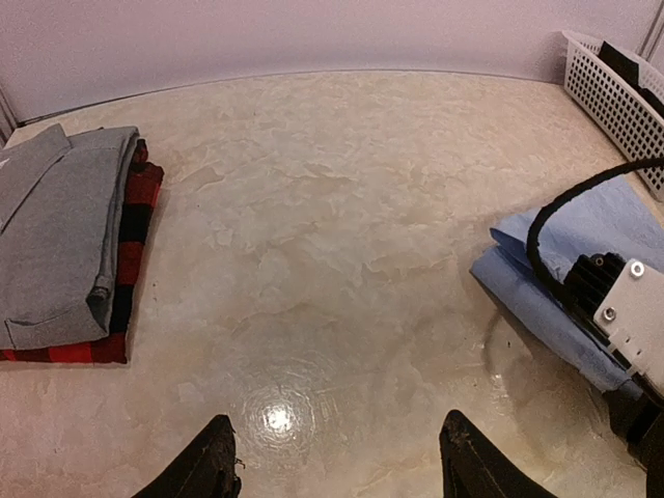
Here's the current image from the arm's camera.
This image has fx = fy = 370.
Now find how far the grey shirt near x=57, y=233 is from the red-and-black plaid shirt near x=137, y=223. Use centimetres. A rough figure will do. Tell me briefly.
Around 7 cm, point to point.
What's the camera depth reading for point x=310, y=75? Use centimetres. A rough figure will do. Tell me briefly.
Maybe 46 cm.
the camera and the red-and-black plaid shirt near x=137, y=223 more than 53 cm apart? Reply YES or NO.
NO
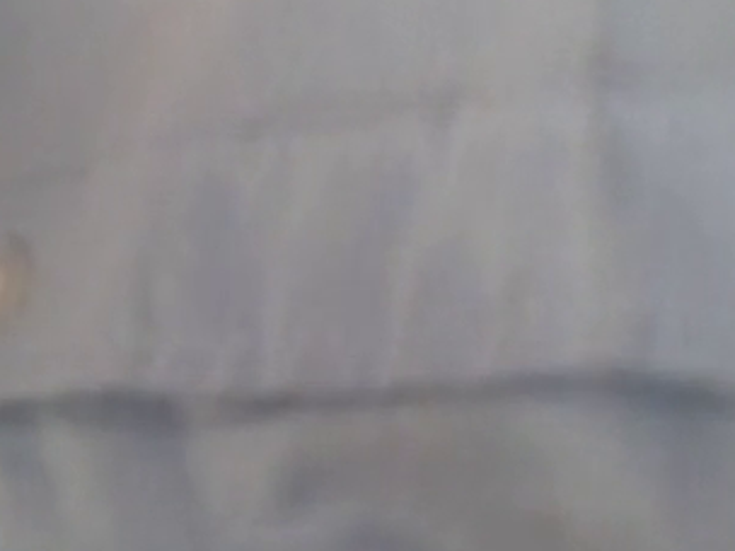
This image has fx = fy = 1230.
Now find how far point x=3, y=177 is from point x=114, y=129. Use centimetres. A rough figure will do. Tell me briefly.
Around 2 cm, point to point.
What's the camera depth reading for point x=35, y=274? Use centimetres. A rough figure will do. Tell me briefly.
Maybe 18 cm.
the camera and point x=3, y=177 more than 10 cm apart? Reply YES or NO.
YES
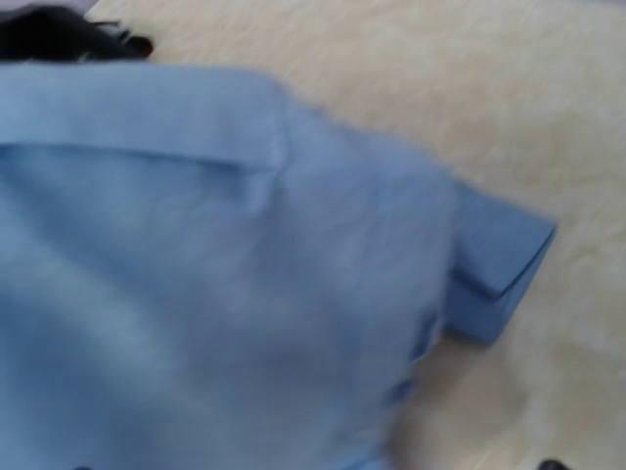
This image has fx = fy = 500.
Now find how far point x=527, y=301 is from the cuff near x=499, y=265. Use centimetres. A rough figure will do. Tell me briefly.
Around 3 cm, point to point.
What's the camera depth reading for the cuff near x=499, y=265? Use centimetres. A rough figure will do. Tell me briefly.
Maybe 29 cm.
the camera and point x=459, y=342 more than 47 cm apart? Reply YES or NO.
NO
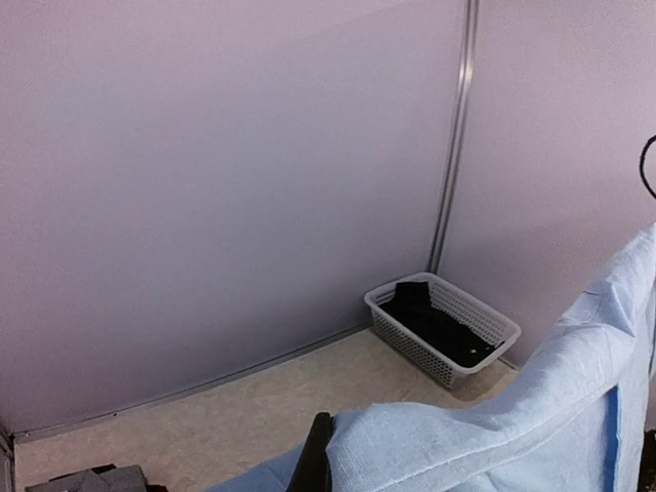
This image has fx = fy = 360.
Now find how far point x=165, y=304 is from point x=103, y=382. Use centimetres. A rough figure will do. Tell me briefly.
Around 22 cm, point to point.
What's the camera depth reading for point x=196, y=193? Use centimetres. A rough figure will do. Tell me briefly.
Maybe 56 cm.
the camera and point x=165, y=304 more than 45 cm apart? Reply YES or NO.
YES
